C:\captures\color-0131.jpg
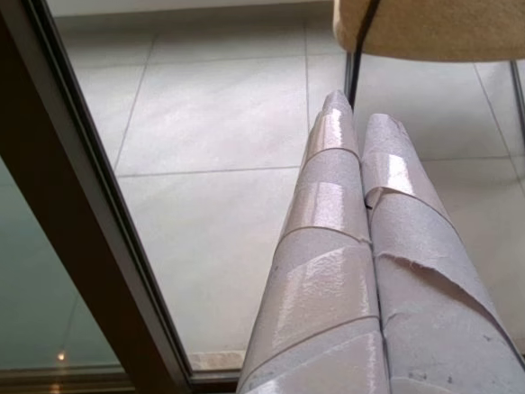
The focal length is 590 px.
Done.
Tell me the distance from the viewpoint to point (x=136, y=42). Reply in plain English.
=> It's 7 ft away.
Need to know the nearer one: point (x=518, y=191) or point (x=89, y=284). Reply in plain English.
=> That would be point (x=89, y=284).
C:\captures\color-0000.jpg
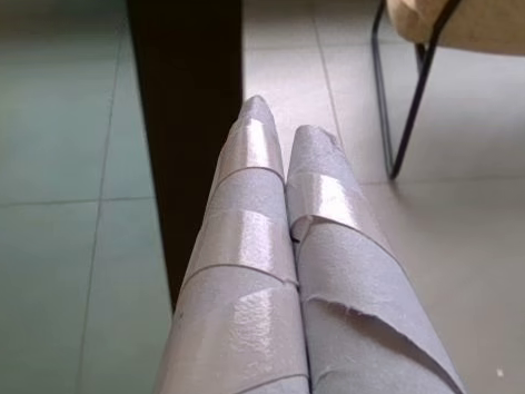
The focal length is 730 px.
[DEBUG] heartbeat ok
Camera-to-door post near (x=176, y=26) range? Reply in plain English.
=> About 2 ft.
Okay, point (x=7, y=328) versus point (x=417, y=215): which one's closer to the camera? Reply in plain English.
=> It's point (x=7, y=328).
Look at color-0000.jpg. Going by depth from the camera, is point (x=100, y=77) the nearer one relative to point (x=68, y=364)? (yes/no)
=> Yes
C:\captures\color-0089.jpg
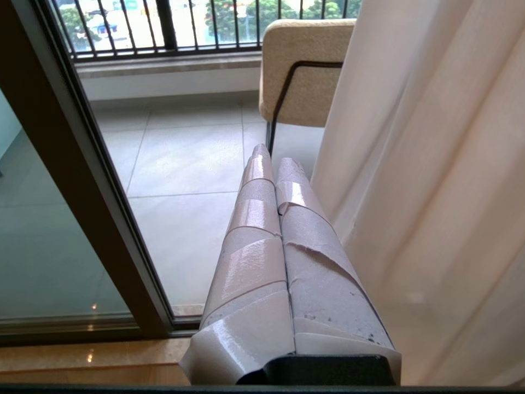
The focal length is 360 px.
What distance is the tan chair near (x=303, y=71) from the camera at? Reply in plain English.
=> Close to 4 ft.
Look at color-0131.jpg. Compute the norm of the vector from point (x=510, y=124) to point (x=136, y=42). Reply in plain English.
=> About 5 ft apart.
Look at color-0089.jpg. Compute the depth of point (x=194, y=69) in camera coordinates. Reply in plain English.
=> Depth: 7 ft.
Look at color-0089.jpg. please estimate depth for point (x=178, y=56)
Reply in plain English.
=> The camera is 7 ft from point (x=178, y=56).
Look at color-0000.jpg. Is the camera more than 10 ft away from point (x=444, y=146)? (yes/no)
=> No
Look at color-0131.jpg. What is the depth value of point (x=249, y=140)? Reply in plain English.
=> That's 6 ft.
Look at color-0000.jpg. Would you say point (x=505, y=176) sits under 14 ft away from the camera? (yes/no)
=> Yes
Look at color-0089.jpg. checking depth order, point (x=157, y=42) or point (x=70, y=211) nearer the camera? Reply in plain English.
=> Should be point (x=70, y=211).
